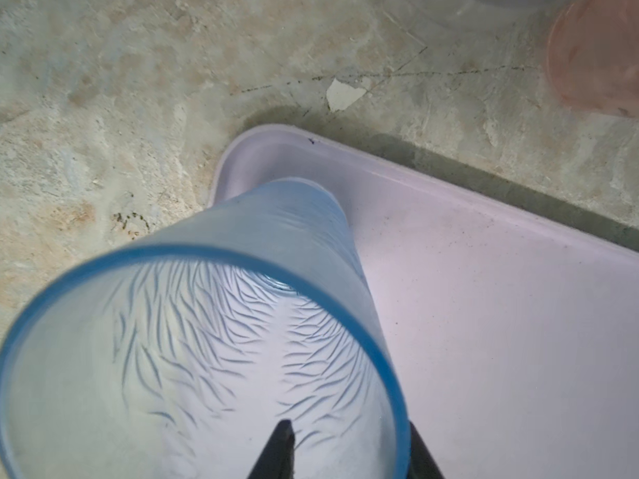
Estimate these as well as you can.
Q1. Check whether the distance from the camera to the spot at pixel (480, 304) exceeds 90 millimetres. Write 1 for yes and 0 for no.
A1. 1

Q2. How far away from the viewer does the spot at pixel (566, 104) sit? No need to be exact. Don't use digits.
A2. One hundred eighty millimetres.

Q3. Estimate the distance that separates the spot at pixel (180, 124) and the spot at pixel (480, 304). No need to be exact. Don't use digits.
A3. Two hundred millimetres.

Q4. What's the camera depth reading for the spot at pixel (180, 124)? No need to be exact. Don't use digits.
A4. One hundred ninety-five millimetres.

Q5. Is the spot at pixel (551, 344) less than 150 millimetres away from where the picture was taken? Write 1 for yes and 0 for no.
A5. 0

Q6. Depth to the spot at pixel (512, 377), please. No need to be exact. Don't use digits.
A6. Two hundred twenty-four millimetres.

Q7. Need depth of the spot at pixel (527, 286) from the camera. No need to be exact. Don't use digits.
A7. Two hundred eight millimetres.

